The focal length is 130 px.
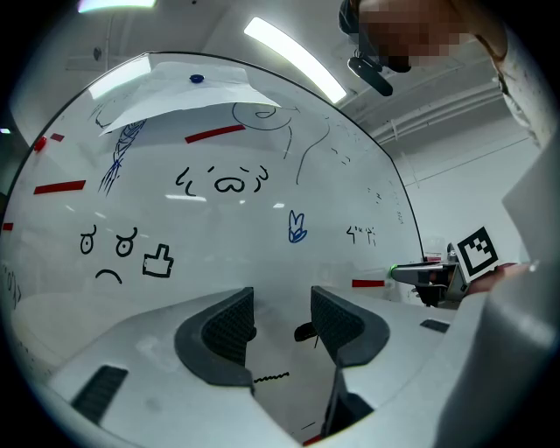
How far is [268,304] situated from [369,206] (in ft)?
0.86

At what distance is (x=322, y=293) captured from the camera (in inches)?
3.80

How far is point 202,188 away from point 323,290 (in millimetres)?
141

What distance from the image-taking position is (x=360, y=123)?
71.17 inches

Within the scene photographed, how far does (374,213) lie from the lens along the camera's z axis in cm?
24.7

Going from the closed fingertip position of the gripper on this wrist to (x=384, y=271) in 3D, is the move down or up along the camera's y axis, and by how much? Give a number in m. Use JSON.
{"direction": "down", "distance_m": 0.039}

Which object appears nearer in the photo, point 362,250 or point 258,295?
point 258,295

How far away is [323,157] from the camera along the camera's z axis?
8.53 inches

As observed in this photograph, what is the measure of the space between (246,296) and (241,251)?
38 mm

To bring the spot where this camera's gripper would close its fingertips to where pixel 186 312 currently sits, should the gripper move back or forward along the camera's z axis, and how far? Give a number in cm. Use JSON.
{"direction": "back", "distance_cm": 5.0}

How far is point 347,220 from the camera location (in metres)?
0.19

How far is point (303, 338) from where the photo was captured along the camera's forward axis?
10.8 centimetres

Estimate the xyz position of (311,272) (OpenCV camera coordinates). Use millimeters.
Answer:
(32, 53, 136)

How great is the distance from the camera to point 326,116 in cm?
31.3

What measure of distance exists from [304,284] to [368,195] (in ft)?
0.81

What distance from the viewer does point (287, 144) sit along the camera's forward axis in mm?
184

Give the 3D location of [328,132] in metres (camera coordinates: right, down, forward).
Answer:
(0.112, -0.218, 0.270)

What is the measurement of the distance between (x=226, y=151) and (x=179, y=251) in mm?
115

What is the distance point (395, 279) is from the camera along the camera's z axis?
187mm

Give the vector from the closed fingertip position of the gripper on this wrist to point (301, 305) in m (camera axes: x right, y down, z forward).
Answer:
(0.012, 0.030, 0.009)

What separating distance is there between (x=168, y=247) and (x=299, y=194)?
147 millimetres

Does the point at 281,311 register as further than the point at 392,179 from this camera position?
No

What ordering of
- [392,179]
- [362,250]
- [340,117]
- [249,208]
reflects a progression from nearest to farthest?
[249,208], [362,250], [340,117], [392,179]

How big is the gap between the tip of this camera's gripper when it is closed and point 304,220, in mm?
73

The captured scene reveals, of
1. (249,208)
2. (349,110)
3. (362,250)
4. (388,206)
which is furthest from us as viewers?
(349,110)

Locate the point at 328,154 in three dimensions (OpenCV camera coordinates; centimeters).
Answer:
(9.1, -13.4, 23.1)

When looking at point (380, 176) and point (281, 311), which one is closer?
point (281, 311)
